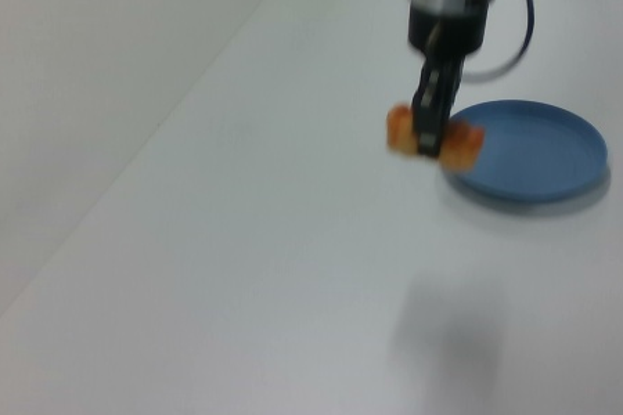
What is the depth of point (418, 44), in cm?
82.9
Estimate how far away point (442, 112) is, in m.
0.87
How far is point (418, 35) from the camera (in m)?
0.82
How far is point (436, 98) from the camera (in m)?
0.82
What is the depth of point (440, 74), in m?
0.83
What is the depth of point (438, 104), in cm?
82.4
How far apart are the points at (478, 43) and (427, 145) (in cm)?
12.8
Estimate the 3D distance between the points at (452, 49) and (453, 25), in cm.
2.6
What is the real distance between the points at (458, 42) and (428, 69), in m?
0.04
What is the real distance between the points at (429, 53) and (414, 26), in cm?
3.0
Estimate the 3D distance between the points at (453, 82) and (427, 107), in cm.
4.7
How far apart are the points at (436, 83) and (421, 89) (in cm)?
3.1
